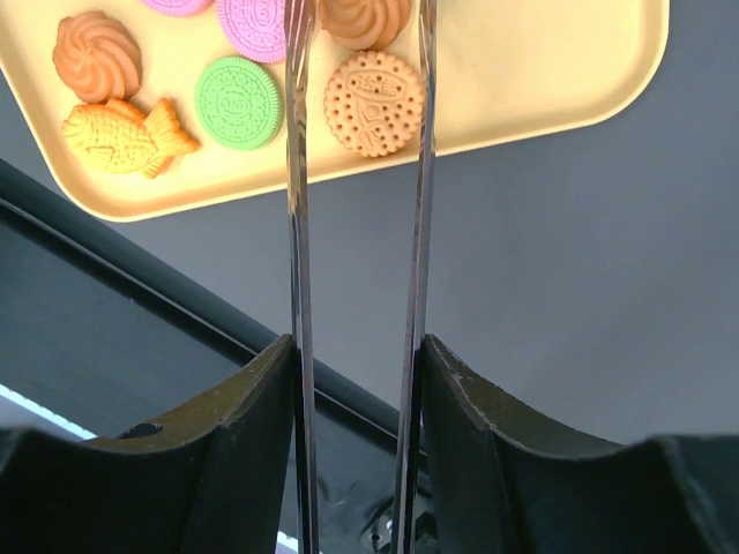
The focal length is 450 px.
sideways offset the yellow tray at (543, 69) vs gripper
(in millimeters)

right: 87

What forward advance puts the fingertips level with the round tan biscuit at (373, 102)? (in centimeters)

12.1

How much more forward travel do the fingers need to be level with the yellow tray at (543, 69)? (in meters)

0.133

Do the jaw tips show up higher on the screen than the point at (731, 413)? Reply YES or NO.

YES.

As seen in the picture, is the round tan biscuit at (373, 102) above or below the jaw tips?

Above.

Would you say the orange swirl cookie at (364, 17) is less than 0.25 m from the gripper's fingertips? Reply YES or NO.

YES.

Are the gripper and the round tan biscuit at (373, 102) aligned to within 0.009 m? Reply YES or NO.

NO.

